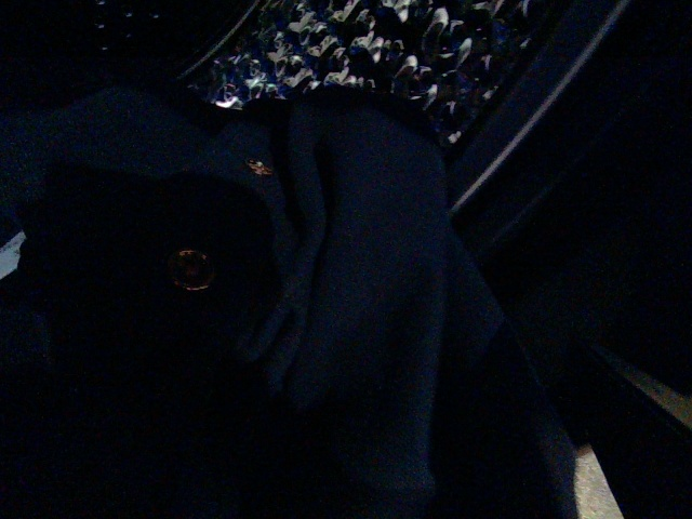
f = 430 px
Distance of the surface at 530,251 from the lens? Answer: The z-distance from the camera to the surface at 530,251 is 5.2 inches.
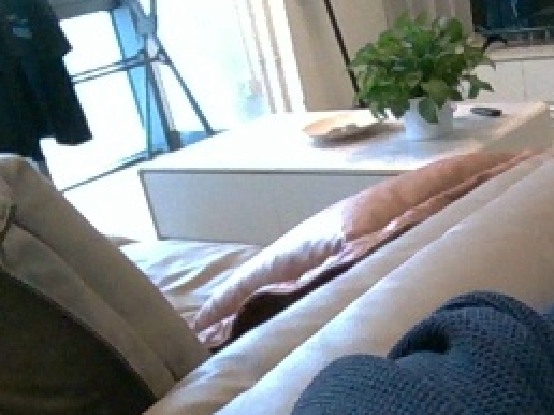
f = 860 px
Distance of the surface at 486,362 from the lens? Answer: The z-distance from the camera to the surface at 486,362 is 3.1 inches.
